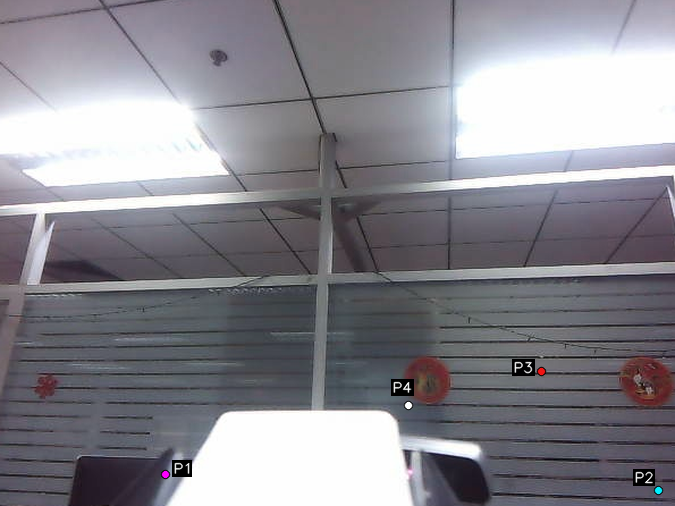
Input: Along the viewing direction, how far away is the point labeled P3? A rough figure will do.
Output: The point labeled P3 sits about 93 cm away.
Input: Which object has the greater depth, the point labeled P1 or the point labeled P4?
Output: The farther one is the point labeled P4.
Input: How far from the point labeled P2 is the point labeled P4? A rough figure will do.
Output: ~41 cm
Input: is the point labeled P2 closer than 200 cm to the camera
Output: yes
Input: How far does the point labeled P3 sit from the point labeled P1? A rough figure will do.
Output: I'd say 94 cm.
